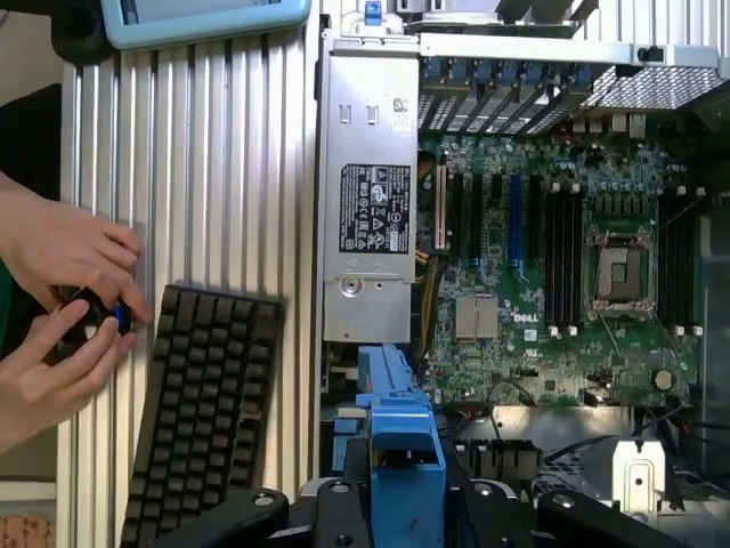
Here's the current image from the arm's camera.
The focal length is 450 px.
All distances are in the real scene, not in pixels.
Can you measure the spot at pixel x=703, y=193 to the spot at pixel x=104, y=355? Measured point to point, the spot at pixel x=703, y=193 and the spot at pixel x=104, y=355 are 63.2 centimeters apart.
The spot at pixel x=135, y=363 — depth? The distance between the lens and the spot at pixel x=135, y=363 is 48.4 centimeters.
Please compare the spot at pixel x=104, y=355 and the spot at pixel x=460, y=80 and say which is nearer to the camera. From the camera's viewpoint, the closer of the spot at pixel x=104, y=355 and the spot at pixel x=460, y=80 is the spot at pixel x=460, y=80.
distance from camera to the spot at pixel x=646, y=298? The depth at the spot at pixel x=646, y=298 is 47.7 centimeters.
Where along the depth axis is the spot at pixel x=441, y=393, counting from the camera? The range from the camera to the spot at pixel x=441, y=393 is 47.2 centimeters.
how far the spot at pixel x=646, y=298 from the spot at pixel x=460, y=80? The straight-line distance between the spot at pixel x=646, y=298 and the spot at pixel x=460, y=80 is 31.0 centimeters.
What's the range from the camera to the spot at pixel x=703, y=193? The distance from the camera to the spot at pixel x=703, y=193 comes out to 46.4 centimeters.
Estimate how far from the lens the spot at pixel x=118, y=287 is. The camera is separated from the spot at pixel x=118, y=287 by 44.7 centimeters.
